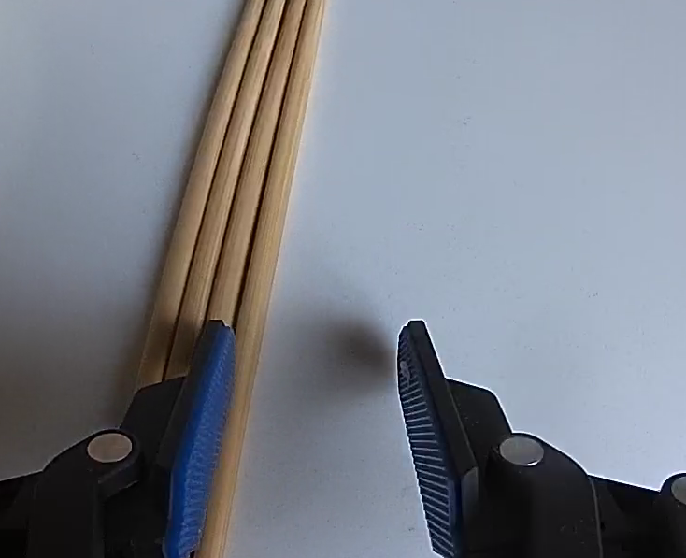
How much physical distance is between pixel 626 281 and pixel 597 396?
0.031 meters

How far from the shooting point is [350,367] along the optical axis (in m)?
0.134

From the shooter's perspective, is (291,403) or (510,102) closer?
(291,403)

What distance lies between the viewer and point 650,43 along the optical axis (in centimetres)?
16.0

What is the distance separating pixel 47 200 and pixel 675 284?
0.179m

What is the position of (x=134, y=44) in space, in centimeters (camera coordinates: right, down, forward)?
(-7.0, -7.7, 17.2)

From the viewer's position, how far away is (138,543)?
71 mm

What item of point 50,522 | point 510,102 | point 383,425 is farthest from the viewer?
point 510,102

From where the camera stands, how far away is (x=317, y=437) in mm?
130

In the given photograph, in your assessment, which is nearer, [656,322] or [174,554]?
[174,554]

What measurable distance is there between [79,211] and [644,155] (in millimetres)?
164

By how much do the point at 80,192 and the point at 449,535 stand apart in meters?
0.135

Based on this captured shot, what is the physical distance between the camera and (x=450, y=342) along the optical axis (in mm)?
135

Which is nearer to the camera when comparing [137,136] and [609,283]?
[609,283]

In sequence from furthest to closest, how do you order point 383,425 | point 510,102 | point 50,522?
point 510,102, point 383,425, point 50,522

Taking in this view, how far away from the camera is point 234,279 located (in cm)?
13.8

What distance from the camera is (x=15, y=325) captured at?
14.2 centimetres

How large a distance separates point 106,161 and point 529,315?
12.5cm

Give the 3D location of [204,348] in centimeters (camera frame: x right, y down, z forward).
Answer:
(-2.8, 1.4, 11.3)

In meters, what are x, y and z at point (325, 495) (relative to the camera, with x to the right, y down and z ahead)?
(-0.003, 0.050, 0.125)

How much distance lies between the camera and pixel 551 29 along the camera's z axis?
16.3 cm

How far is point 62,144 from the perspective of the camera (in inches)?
6.32

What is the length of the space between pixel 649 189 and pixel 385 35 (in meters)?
0.092
